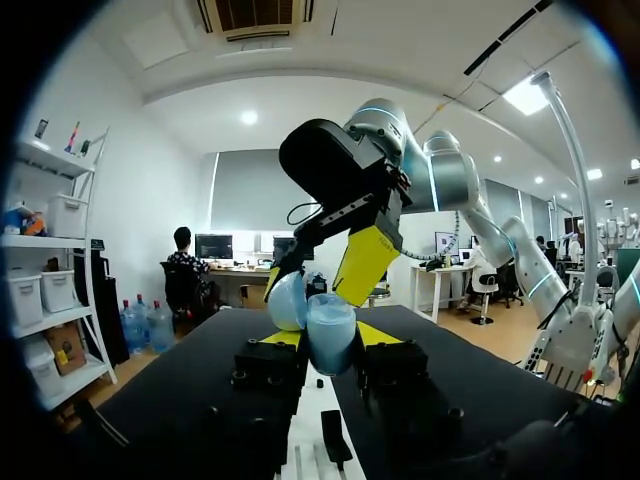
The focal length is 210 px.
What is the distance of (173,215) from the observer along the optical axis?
217.5 cm

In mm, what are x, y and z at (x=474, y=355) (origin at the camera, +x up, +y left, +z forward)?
(-227, -295, 311)

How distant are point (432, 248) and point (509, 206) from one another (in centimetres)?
262.7

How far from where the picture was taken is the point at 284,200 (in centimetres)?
291.0

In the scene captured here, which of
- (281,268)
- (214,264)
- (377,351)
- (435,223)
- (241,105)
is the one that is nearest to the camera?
(377,351)

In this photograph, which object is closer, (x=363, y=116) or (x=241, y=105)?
(x=363, y=116)

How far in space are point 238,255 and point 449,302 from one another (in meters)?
3.312

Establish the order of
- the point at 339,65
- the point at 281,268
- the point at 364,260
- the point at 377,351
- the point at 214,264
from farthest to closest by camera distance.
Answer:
the point at 214,264, the point at 339,65, the point at 281,268, the point at 364,260, the point at 377,351

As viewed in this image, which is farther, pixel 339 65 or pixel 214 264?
pixel 214 264

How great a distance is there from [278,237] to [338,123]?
5.374 ft

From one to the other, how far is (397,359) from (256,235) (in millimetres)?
2969

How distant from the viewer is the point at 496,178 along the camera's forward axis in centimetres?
329.1

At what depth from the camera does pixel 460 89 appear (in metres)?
1.387

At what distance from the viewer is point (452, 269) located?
7.258 feet

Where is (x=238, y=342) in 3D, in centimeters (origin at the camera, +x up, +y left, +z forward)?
(-22.8, 21.3, 41.9)

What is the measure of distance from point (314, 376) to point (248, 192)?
9.746ft

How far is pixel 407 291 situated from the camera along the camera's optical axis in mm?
2893

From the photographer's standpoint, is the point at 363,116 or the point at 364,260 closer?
the point at 364,260

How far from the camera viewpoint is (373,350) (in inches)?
3.22

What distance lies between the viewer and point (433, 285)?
2.854 metres

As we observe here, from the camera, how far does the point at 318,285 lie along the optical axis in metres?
2.612

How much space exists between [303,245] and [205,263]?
6.977 ft

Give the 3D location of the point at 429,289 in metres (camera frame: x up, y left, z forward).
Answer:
(-0.677, -1.483, 2.852)
